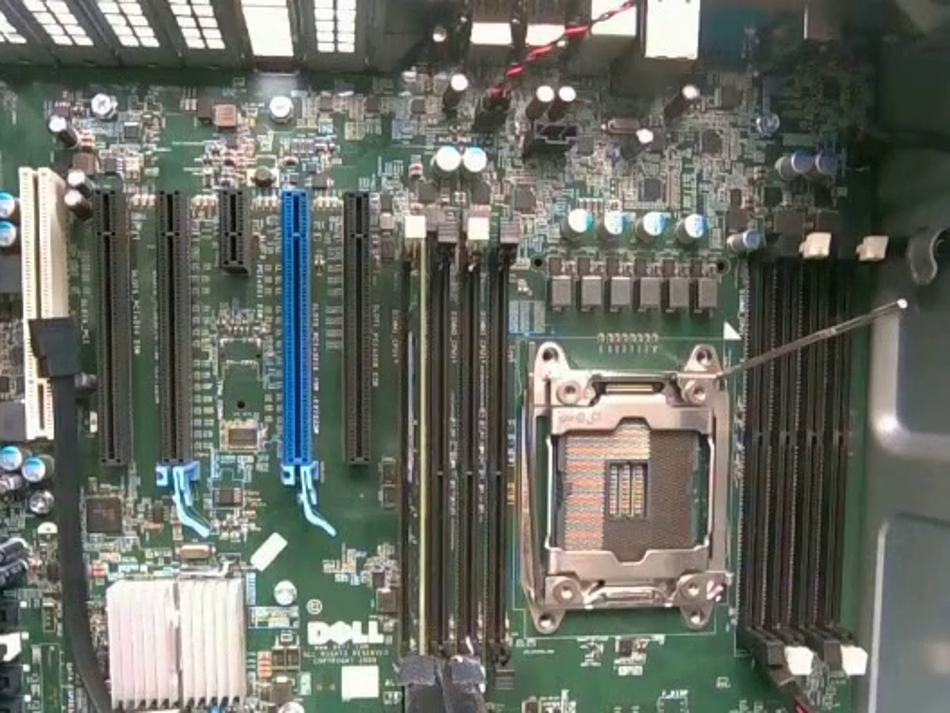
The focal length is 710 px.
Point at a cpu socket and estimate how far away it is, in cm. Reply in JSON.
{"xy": [630, 445], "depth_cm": 24.9}
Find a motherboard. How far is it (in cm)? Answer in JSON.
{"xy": [418, 324], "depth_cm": 24.2}
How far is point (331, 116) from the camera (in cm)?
23.9
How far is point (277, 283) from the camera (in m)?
0.241
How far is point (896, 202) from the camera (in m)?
0.246
